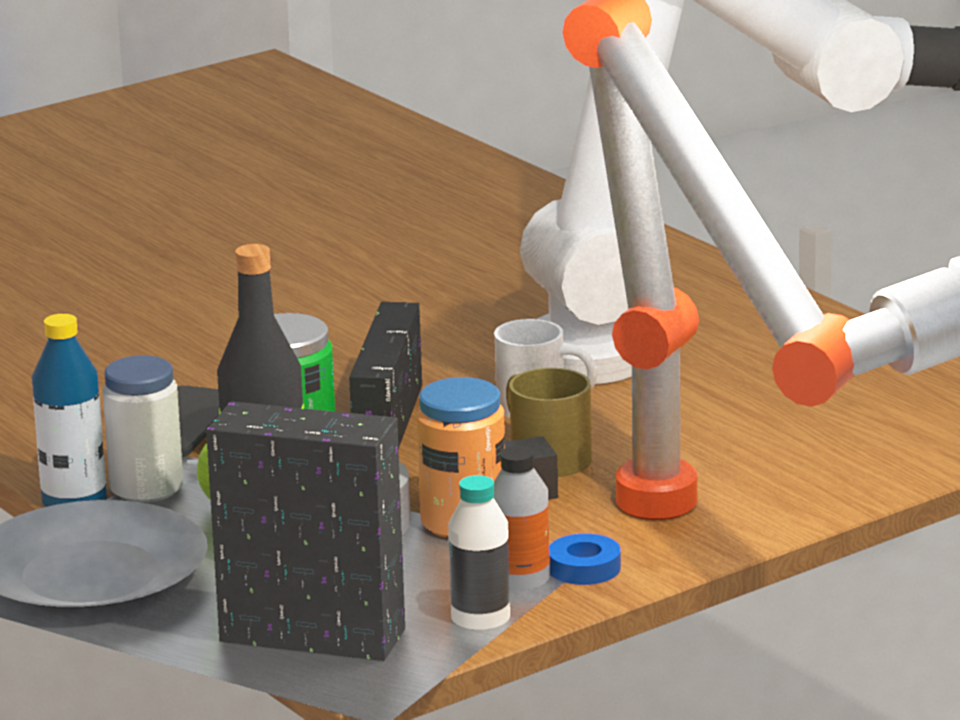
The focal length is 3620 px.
- Determine the distance from the mug @ (553, 413) to the jar @ (142, 429).
- 0.39 m
- How much distance separates the camera from the plate @ (96, 553)?
- 3.34 m
- The surface at (363, 360) — depth?
- 3.51 m
- Figure out whether the jar @ (142, 429) or the surface at (868, 177) is nearer the camera.
- The jar @ (142, 429)
- Which is more close to camera, the surface at (355, 605) or the surface at (814, 19)?
- The surface at (355, 605)
